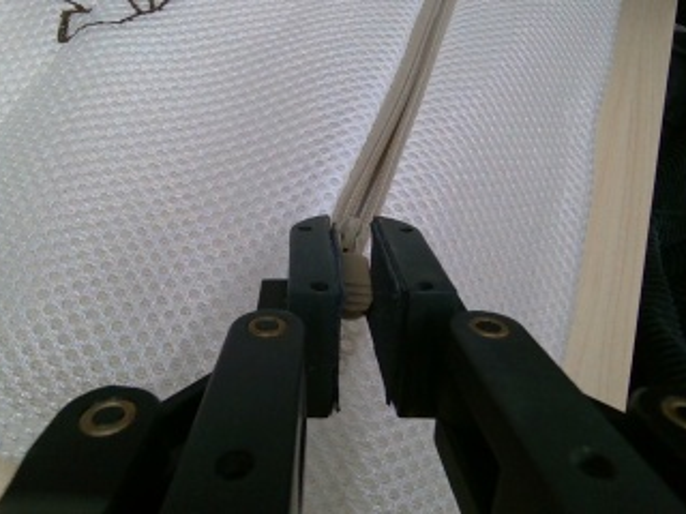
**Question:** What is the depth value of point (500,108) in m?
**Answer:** Close to 0.200 m.

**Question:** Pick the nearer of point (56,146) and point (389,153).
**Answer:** The nearer one is point (56,146).

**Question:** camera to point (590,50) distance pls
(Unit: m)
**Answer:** Approximately 0.229 m.

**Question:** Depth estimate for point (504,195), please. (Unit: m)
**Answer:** That's 0.184 m.

